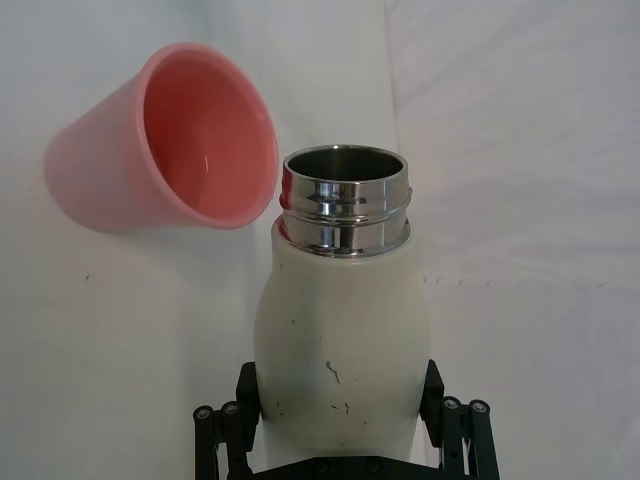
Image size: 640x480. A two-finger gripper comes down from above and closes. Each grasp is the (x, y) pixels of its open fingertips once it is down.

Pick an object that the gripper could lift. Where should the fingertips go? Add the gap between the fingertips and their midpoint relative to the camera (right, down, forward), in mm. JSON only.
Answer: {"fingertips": [[120, 42], [217, 251]], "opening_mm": 90, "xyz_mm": [-62, -38, 163]}

